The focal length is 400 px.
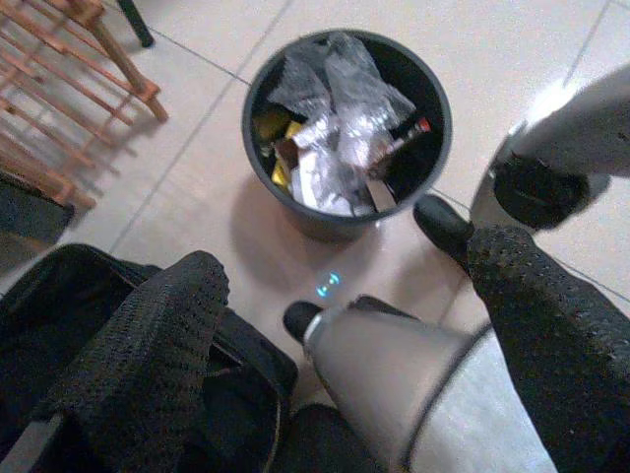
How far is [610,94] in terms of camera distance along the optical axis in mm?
256

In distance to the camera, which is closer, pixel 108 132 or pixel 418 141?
pixel 418 141

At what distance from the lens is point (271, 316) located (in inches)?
26.59

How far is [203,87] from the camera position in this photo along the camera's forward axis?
749 mm

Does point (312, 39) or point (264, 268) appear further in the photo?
point (264, 268)

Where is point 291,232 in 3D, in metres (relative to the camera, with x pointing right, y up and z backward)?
(-0.048, 0.003, -0.700)

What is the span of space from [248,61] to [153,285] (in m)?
0.77

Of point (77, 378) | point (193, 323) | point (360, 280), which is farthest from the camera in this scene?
point (360, 280)

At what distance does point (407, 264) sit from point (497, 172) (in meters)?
0.31

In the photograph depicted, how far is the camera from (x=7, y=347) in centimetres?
48.3

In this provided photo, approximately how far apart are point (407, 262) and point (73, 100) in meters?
0.68

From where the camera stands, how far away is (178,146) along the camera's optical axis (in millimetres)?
727

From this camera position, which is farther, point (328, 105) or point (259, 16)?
point (259, 16)

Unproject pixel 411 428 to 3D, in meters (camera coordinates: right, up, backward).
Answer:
(0.035, -0.074, -0.150)

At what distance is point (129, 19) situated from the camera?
687 mm

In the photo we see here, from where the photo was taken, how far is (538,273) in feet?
0.25

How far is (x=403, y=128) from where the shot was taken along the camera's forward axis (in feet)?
1.88

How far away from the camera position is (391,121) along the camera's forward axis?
55.3 centimetres

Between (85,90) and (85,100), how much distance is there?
0.10m

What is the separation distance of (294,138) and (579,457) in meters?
0.52

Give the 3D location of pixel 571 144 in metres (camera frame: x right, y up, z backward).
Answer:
(0.196, 0.069, -0.308)

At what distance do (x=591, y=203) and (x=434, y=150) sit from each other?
0.20 m

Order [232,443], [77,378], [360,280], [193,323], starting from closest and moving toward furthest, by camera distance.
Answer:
[77,378]
[193,323]
[232,443]
[360,280]
